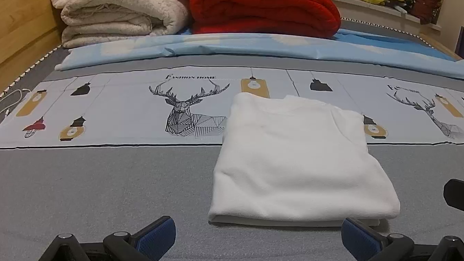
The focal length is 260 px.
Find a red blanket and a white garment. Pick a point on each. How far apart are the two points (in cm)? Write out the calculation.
Red blanket: pixel (263, 5), depth ≈ 79.7 cm
White garment: pixel (298, 162), depth ≈ 34.2 cm
Gap across the image ≈ 54.4 cm
Depth gap = 79.7 - 34.2 = 45.5 cm
Total distance = sqrt(gap across the image^2 + depth gap^2) = sqrt(54.4^2 + 45.5^2) = 70.9 cm
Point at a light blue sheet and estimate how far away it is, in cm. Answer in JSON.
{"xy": [266, 47], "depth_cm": 76.3}
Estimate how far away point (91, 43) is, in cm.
77.5
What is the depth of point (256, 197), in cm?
32.0
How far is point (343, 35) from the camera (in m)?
1.030
